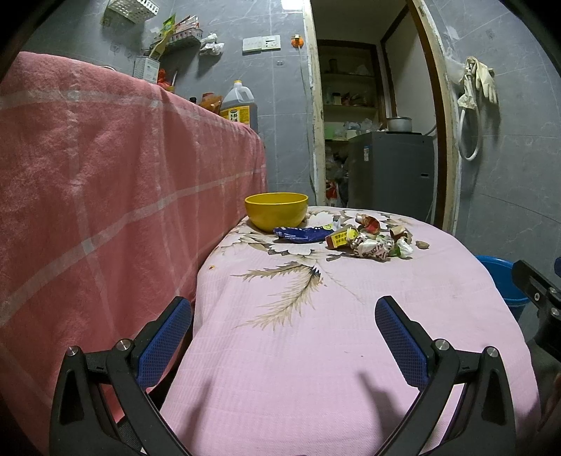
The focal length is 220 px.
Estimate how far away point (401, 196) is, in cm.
118.9
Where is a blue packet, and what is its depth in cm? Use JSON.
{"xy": [314, 233], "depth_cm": 39.9}
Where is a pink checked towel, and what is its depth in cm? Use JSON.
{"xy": [123, 182], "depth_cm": 13.8}
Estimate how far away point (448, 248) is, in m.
0.293
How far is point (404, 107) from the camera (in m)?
1.394
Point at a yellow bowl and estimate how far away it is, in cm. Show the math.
Location: (269, 211)
Edge pixels: (247, 213), (306, 210)
Span in pixels = sqrt((306 - 247)^2 + (213 - 210)^2) = 59 px
Actual span: about 12.0 cm
Distance from the camera = focal length * actual span / span in pixels = 220 * 12.0 / 59 = 44.7 cm
